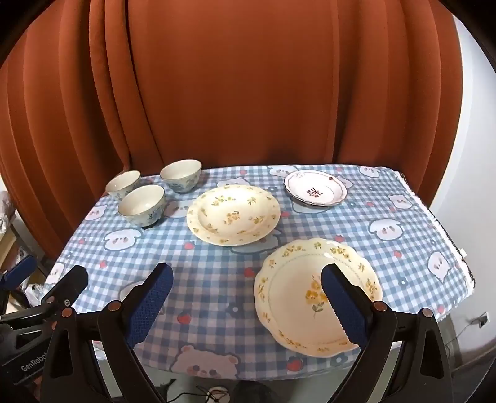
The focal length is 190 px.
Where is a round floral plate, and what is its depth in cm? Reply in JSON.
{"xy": [229, 214], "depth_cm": 44.8}
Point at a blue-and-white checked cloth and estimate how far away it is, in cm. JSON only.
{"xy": [207, 330], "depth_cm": 24.9}
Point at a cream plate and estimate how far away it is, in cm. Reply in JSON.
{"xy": [316, 188], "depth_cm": 52.2}
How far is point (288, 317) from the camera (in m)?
0.26
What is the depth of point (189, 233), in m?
0.41
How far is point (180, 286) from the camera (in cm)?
31.1
